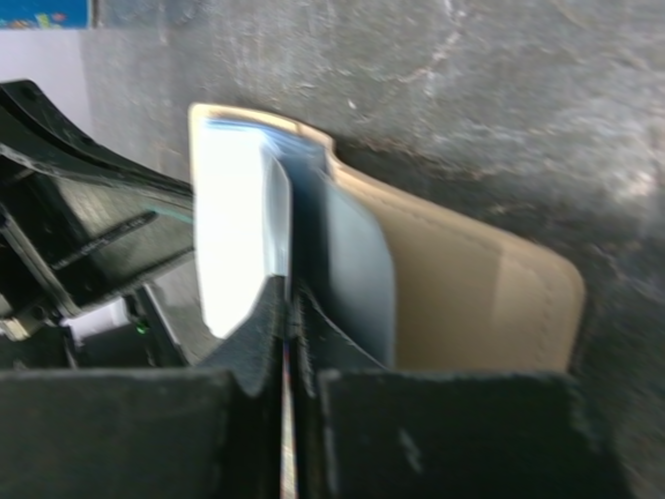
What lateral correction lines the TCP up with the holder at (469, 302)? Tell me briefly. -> I'd say 4.1 centimeters right.
